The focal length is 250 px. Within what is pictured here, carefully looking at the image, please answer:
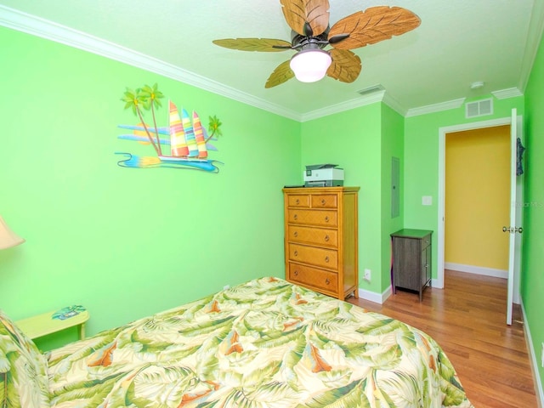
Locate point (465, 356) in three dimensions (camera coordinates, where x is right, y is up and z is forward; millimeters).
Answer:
(1565, -1235, 2021)

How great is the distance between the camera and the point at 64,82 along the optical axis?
169 cm

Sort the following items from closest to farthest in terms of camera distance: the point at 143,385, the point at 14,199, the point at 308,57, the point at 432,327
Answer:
the point at 143,385
the point at 308,57
the point at 14,199
the point at 432,327

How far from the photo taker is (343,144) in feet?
10.5

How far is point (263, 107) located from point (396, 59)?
147 cm

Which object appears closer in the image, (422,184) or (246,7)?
(246,7)

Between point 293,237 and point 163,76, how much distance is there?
2.25 metres

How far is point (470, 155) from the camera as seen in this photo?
158 inches

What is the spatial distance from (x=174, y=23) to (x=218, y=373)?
2.05m

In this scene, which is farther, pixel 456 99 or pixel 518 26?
pixel 456 99

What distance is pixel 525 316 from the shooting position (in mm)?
2357

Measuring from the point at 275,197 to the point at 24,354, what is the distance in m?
2.57

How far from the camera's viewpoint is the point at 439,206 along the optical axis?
10.9 ft

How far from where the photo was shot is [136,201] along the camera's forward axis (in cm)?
202

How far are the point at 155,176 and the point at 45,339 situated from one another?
1319mm

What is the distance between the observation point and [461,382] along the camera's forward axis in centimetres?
177

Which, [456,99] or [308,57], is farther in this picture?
[456,99]

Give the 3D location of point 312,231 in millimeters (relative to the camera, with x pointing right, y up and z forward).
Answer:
(493, -337, 3051)

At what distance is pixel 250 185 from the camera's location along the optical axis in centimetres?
290

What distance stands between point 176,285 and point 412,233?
9.50ft

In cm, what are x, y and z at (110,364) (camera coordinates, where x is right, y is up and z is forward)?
(-74, -73, 113)

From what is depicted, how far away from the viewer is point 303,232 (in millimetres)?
3150

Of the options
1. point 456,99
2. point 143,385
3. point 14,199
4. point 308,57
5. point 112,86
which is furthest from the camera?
point 456,99
